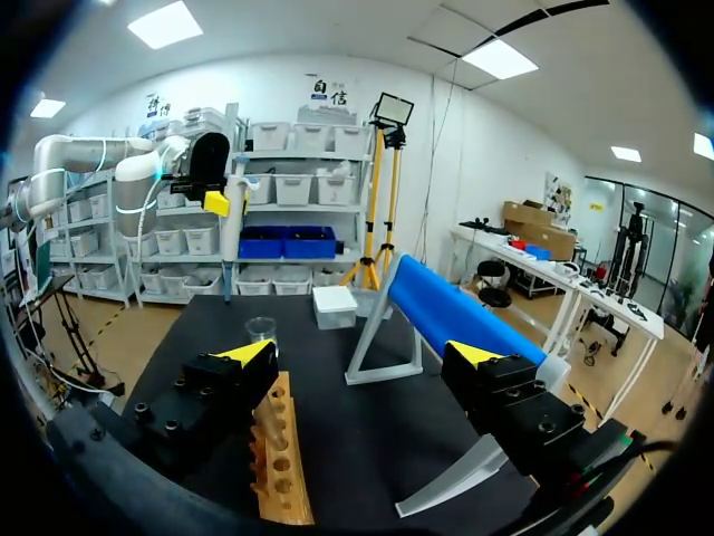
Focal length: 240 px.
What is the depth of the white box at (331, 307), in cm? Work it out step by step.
True size ≈ 10.9 cm
Edge pixels: (314, 309), (356, 305)
Size in pixels = √((356 - 314)² + (309 - 305)²) = 42 px
Depth = focal length · true size / size in pixels = 240 · 10.9 / 42 = 62.3 cm
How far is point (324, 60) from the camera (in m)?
1.792
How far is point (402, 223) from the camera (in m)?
2.588
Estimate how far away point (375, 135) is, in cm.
161.9
